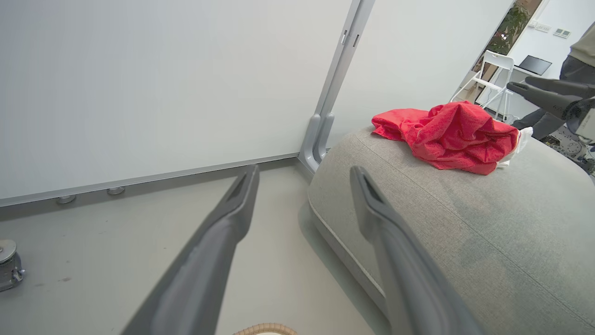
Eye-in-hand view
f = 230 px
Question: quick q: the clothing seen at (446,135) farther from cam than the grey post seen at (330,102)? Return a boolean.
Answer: false

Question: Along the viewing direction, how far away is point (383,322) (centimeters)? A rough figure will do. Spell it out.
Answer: fifty centimetres

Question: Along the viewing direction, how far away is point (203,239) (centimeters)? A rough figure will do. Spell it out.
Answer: seven centimetres

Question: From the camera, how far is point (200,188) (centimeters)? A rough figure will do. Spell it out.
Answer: sixty-seven centimetres

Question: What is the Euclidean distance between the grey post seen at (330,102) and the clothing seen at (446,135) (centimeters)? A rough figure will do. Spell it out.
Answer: forty-three centimetres

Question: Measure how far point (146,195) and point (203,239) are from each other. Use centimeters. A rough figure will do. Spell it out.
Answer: sixty-five centimetres

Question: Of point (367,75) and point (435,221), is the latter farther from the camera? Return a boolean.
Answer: false

